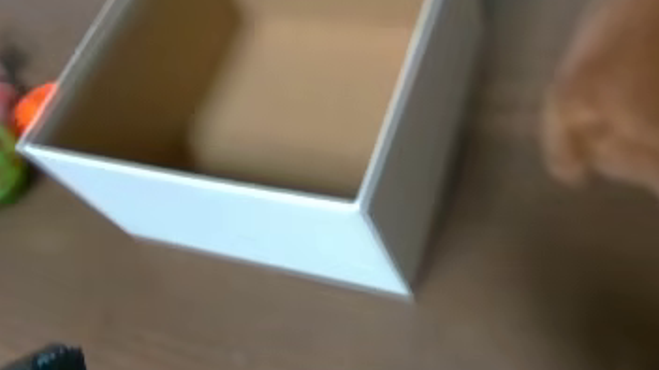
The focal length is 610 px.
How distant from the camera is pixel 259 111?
0.409 m

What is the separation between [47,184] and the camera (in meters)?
0.437

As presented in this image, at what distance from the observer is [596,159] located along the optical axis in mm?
295

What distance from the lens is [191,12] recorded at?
400 mm

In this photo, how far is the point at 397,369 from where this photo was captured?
30.1 centimetres

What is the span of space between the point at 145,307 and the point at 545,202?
0.236 m

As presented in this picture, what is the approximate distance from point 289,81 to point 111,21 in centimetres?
11.7

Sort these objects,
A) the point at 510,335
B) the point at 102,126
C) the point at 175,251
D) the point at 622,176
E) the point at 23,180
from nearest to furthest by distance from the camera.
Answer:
the point at 510,335, the point at 622,176, the point at 102,126, the point at 175,251, the point at 23,180

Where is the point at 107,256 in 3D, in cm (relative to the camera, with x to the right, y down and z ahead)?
(-13.7, 4.5, 38.8)

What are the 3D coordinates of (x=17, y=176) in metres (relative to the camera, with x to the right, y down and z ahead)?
(-0.212, -0.006, 0.427)

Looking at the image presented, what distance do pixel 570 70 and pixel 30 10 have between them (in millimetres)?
477

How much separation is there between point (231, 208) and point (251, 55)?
18.7 cm

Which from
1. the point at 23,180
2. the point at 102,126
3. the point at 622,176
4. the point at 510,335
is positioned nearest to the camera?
the point at 510,335

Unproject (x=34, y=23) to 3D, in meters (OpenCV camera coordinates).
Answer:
(-0.254, -0.140, 0.539)

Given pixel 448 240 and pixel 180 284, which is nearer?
pixel 448 240

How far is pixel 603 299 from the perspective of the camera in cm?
28.7

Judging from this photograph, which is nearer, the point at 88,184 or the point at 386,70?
the point at 88,184

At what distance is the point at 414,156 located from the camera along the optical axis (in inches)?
11.10

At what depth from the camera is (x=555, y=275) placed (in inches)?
11.82

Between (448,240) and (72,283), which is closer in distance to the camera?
(448,240)

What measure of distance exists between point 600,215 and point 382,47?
0.584 ft

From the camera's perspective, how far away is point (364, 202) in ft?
0.765

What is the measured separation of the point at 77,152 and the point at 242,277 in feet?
0.371
